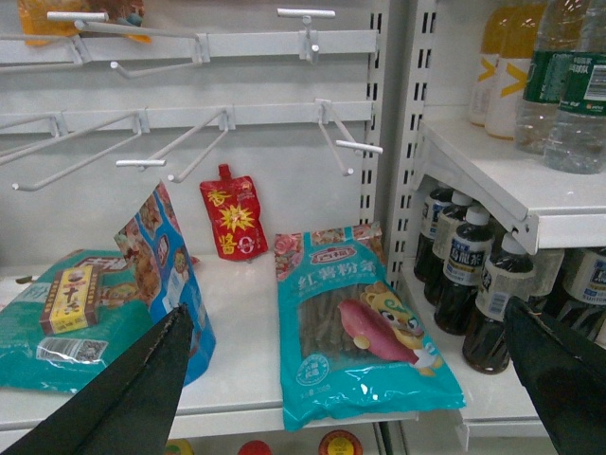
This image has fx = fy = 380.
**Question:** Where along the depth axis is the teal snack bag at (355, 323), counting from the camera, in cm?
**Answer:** It's 49.2 centimeters away.

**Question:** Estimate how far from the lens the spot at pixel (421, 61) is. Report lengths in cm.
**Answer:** 59.6 centimeters, roughly.

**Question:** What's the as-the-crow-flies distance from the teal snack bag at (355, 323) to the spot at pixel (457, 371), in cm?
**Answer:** About 18.3 centimeters.

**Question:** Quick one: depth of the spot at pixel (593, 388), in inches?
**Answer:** 2.9 inches.

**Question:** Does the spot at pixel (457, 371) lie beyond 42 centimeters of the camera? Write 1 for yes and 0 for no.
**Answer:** 1

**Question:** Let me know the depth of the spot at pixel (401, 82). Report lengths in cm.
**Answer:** 63.3 centimeters from the camera.

